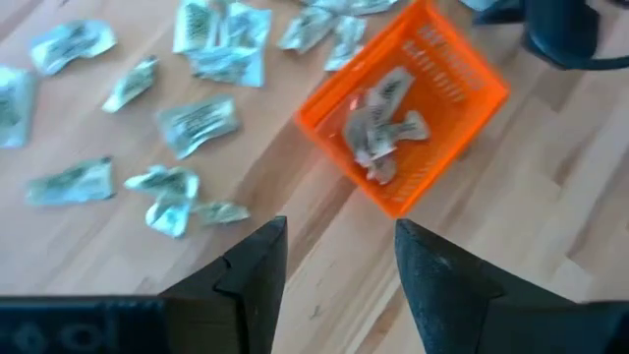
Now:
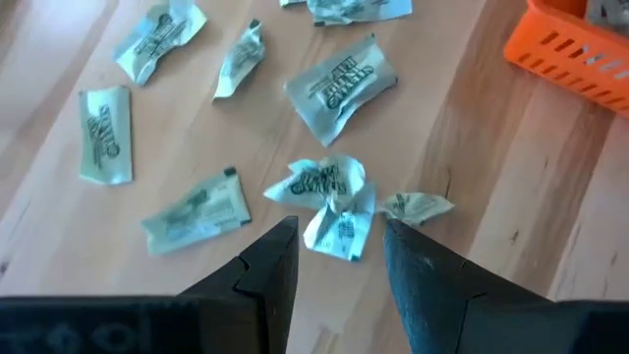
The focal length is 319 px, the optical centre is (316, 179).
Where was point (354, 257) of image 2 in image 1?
[176, 236]
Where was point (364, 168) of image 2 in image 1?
[199, 181]
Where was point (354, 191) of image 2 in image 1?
[190, 193]
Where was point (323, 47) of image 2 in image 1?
[197, 92]
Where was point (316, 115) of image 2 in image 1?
[177, 138]
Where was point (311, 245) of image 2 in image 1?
[149, 223]
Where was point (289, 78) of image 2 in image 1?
[164, 108]
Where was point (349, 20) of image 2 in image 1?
[218, 79]
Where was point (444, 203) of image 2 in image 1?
[243, 214]
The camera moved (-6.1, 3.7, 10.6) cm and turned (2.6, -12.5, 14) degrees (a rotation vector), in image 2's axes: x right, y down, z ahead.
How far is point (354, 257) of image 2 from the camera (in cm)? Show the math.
Match in image 1: (176, 236)
Lens distortion: small
Without the rotation = (176, 236) rotated by (-2.6, 12.5, -14) degrees = (269, 269)
Parallax in x = 269 - 354 = -85 px
Pixels from centre = 269 - 316 = -47 px
Depth = (focal length * move right - pixels from centre * move ahead) / parallax = (319 * (-6.1) - (-47) * 10.6) / (-85) = (-1945.9 - (-498.2)) / (-85) = -1447.7 / (-85) = 17.0 cm
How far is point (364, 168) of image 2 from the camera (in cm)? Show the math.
Match in image 1: (199, 181)
Lens distortion: small
Without the rotation = (199, 181) rotated by (-2.6, 12.5, -14) degrees = (278, 214)
Parallax in x = 278 - 364 = -86 px
Pixels from centre = 278 - 316 = -38 px
Depth = (focal length * move right - pixels from centre * move ahead) / parallax = (319 * (-6.1) - (-38) * 10.6) / (-86) = (-1945.9 - (-402.8)) / (-86) = -1543.1 / (-86) = 17.9 cm
